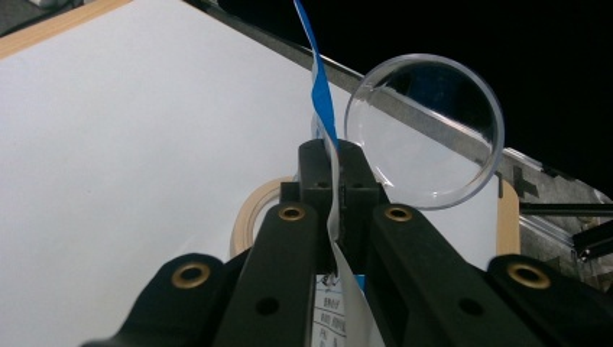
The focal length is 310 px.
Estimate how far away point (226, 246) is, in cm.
24.9
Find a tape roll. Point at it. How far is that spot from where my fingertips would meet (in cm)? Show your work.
Where the fingertips would meet: pixel (334, 191), depth ≈ 11.2 cm
Tape roll: pixel (249, 217), depth ≈ 16.6 cm
Forward = object depth - fingertip depth = 16.6 - 11.2 = 5.4 cm
Right of the fingertips ≈ -4.0 cm
Down from the fingertips ≈ 1.7 cm
Straight-line distance = √(forward² + right² + down²) = √(5.4² + (-4.0)² + 1.7²) = 6.9 cm
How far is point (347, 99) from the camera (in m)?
0.392
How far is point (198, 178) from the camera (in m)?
0.275
